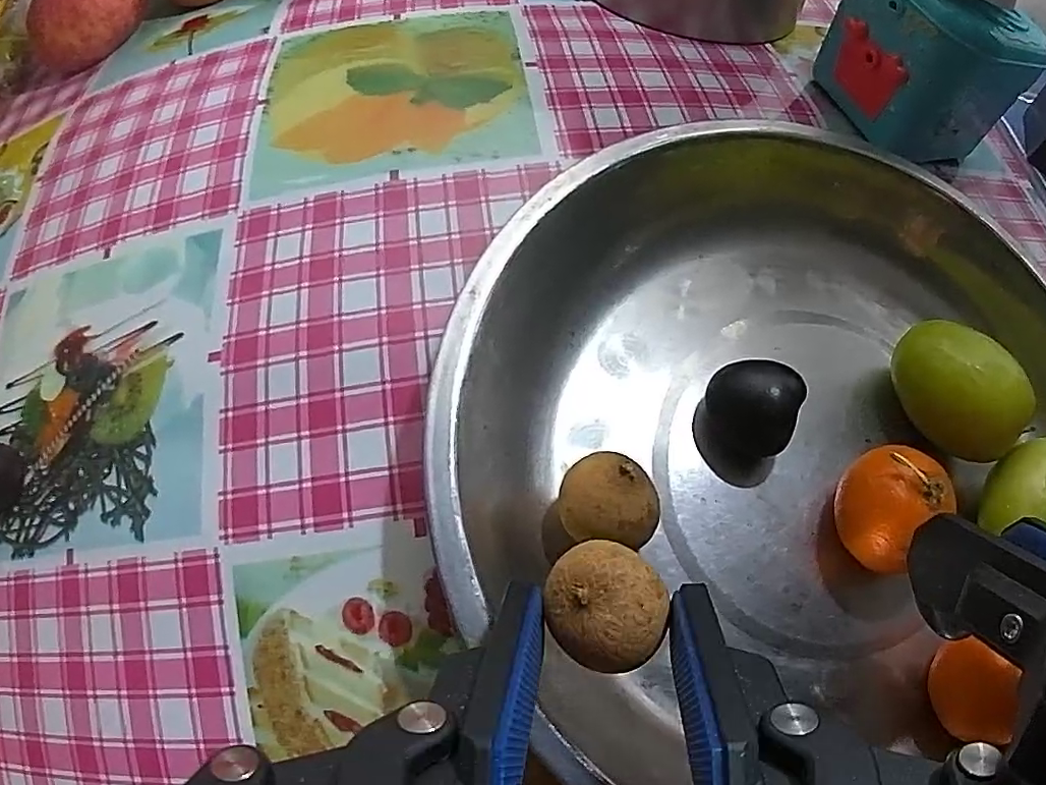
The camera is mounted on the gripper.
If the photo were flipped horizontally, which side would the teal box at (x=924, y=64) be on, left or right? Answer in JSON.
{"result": "left"}
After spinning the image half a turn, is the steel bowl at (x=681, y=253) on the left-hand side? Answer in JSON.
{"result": "yes"}
